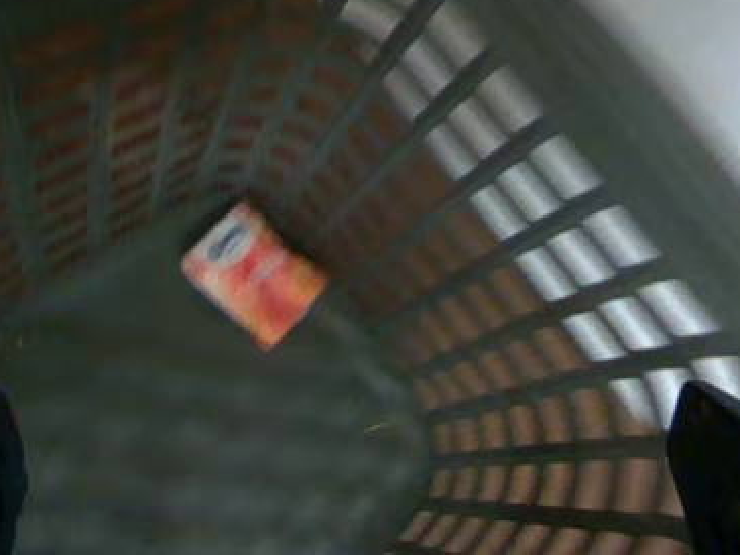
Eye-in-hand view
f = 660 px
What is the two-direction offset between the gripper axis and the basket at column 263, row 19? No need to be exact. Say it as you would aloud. Thirty-seven millimetres to the left and fourteen millimetres up
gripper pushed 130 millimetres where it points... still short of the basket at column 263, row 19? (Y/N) Y
